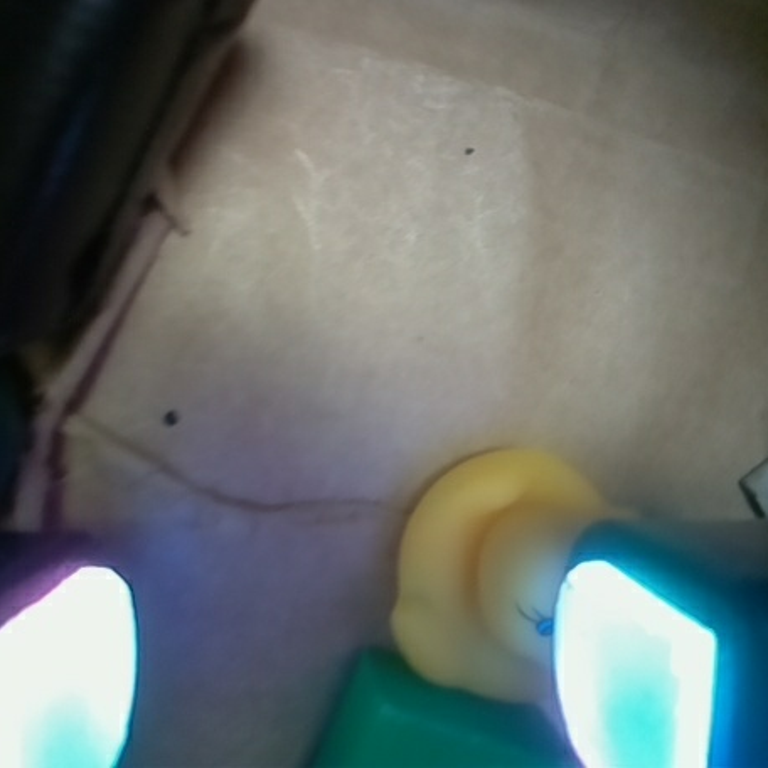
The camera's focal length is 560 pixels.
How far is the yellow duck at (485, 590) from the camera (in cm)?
7.4
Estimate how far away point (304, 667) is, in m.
0.077
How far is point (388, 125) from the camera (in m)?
0.076
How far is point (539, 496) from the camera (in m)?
0.071
